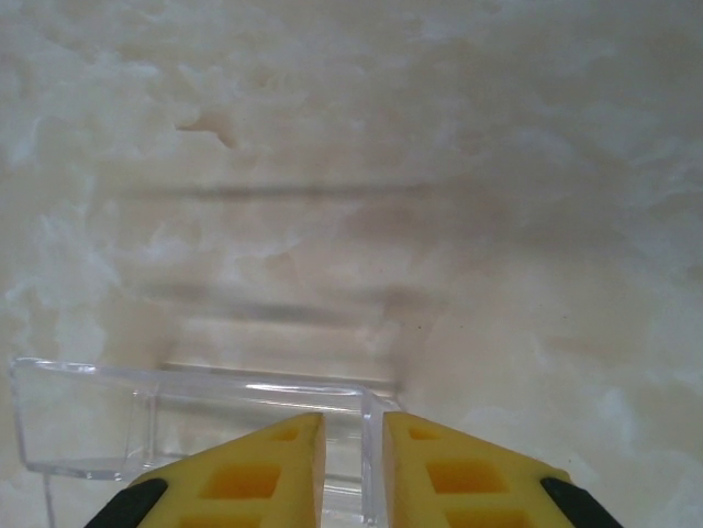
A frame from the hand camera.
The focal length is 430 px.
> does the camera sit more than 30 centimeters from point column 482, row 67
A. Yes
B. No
B
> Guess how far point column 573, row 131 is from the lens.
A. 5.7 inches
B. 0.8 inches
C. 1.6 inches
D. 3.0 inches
A
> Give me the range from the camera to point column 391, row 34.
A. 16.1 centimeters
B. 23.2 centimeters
A
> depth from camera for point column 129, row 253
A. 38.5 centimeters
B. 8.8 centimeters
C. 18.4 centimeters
C
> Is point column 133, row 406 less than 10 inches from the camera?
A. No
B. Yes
B
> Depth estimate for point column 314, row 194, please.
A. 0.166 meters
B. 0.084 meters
A
